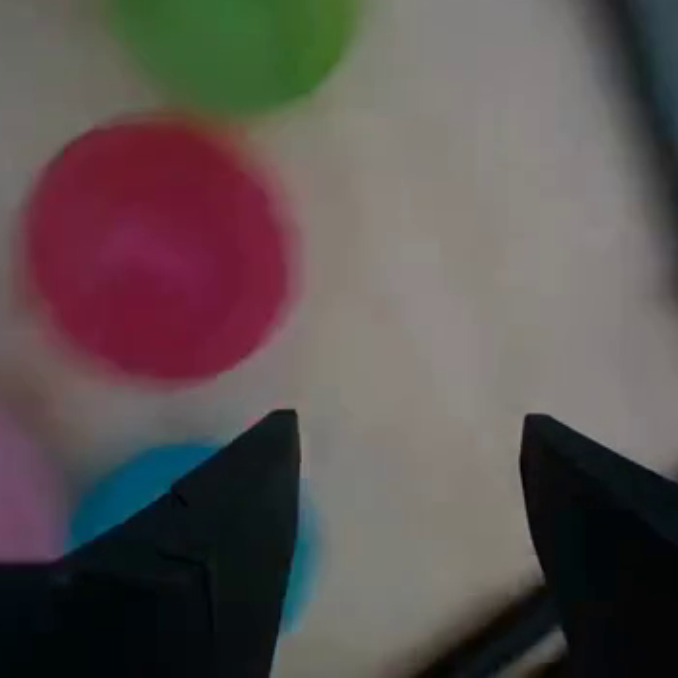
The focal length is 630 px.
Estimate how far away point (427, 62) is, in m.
0.357
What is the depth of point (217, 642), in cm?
6.4
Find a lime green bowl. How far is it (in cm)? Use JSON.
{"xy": [239, 47], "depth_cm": 32.0}
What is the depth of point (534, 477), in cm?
9.6
